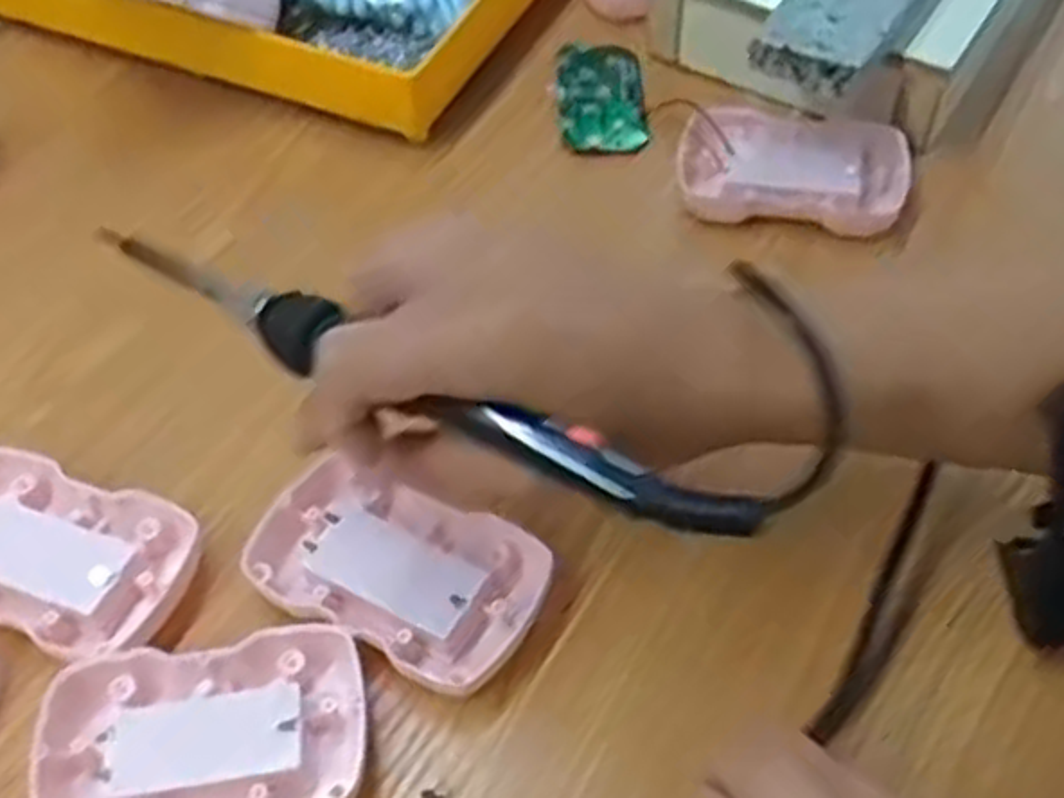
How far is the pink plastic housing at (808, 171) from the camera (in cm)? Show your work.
Edges: (675, 158), (912, 182)
Real size: about 9.5 cm
Apparent size = sqrt((912 - 675)^2 + (182 - 158)^2) = 238 px
Focal length: about 1160 px
Distance = focal length * real size / apparent size = 1160 * 9.5 / 238 = 46.3 cm
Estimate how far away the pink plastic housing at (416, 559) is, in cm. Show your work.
Edges: (271, 503), (523, 640)
Real size: about 8.8 cm
Apparent size = sqrt((523 - 271)^2 + (640 - 503)^2) = 287 px
Distance = focal length * real size / apparent size = 1160 * 8.8 / 287 = 35.6 cm
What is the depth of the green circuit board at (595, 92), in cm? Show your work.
Edges: (601, 44), (601, 155)
Real size: about 4.9 cm
Apparent size = 155 - 44 = 111 px
Distance = focal length * real size / apparent size = 1160 * 4.9 / 111 = 51.2 cm
